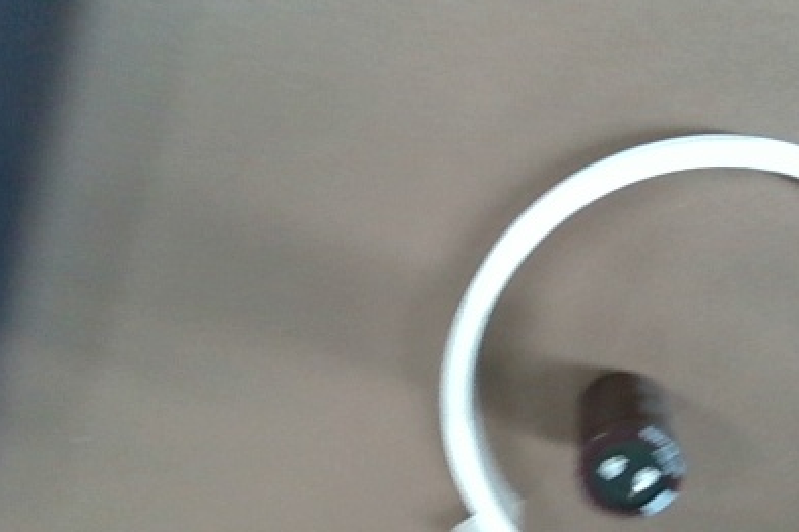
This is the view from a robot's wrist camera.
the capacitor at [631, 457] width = 2.7 centimeters
